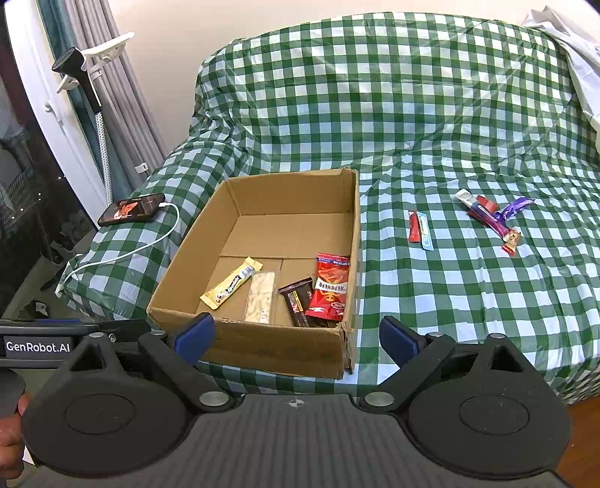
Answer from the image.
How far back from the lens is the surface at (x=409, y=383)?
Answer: 0.062 m
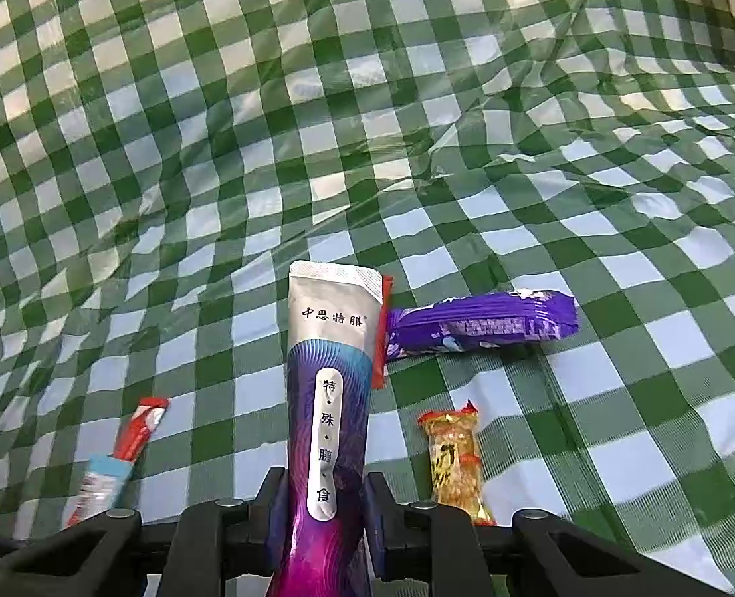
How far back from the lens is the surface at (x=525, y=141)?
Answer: 0.415 m
